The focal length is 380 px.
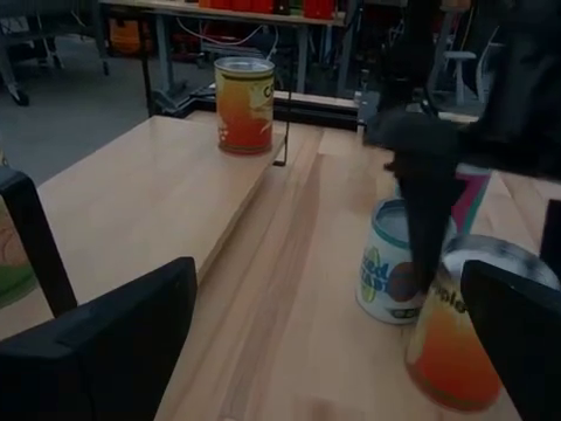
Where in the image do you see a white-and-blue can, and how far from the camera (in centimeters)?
(387,268), 27.7 centimeters

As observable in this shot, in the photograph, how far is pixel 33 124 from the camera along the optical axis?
272.4cm

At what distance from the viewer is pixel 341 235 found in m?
0.404

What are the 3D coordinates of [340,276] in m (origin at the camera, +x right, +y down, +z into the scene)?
(0.056, 0.062, 0.350)

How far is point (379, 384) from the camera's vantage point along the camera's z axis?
259mm

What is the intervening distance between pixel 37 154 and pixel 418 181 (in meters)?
2.654

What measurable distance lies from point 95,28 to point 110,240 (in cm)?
403.4

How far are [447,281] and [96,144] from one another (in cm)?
266.3

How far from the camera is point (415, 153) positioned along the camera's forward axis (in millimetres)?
180

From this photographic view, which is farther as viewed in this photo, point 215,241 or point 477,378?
point 215,241

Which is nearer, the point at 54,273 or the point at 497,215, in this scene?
the point at 54,273

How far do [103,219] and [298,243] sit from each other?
0.598ft

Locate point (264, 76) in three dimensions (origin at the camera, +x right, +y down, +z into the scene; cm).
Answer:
(-1.7, -14.5, 41.3)

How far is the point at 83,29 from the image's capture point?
370.1 centimetres

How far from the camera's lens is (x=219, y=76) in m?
0.412

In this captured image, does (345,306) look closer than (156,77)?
Yes

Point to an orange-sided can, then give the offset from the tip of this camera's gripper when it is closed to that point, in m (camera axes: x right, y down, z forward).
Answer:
[455, 333], offset (0.084, 0.052, 0.104)

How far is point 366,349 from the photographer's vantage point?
28.3cm

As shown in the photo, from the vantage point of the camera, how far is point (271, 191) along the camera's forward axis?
1.562 feet
